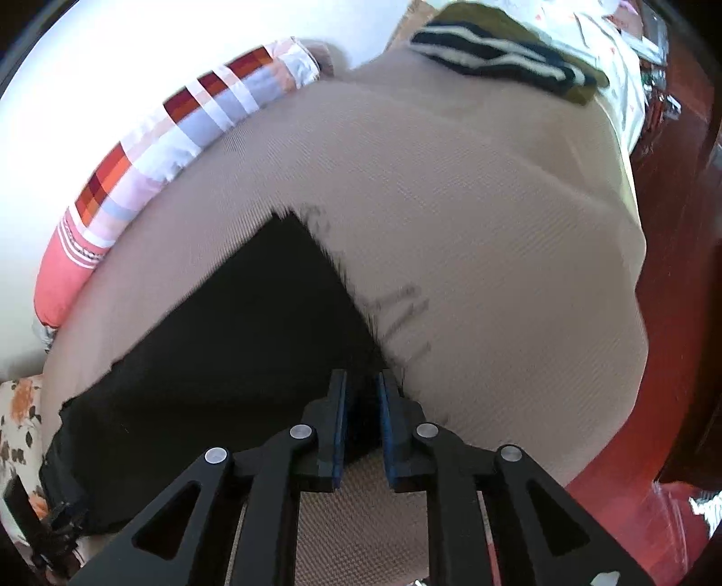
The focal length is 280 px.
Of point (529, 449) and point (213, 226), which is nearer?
point (529, 449)

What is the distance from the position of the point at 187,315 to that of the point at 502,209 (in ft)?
0.89

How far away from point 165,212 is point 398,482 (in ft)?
1.51

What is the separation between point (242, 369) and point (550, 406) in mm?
188

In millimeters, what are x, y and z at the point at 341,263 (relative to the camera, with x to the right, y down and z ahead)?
(-12, -29, 191)

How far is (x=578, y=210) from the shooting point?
15.3cm

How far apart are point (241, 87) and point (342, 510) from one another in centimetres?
56.9

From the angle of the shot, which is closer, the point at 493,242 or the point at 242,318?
the point at 493,242

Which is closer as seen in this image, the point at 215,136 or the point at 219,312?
the point at 219,312

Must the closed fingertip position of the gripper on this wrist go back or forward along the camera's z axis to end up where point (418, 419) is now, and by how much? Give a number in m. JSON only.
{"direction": "back", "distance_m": 0.042}

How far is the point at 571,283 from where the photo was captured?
13.6 centimetres

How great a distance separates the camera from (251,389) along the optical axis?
0.16m

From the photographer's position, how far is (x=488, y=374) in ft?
0.43

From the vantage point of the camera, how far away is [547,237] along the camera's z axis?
0.503ft

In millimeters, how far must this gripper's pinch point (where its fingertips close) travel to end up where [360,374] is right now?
18

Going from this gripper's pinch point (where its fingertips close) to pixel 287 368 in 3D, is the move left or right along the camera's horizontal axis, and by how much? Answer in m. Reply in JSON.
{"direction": "left", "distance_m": 0.045}

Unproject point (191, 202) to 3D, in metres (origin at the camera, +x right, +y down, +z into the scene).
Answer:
(-0.236, -0.146, 0.320)

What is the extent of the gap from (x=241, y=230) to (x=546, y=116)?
0.37m

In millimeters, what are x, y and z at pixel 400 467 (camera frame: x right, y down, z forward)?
(12, 45, 69)

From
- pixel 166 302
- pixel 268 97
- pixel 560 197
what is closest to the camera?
pixel 560 197

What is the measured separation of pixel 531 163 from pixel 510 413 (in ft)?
0.67

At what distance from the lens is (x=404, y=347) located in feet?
0.49

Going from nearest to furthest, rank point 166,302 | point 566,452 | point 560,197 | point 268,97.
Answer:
point 566,452, point 560,197, point 166,302, point 268,97

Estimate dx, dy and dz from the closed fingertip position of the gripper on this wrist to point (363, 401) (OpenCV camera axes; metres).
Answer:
(0.001, 0.012, 0.007)

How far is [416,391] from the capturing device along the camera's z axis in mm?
139

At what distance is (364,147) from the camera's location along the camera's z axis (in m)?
0.25

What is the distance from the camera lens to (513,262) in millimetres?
154
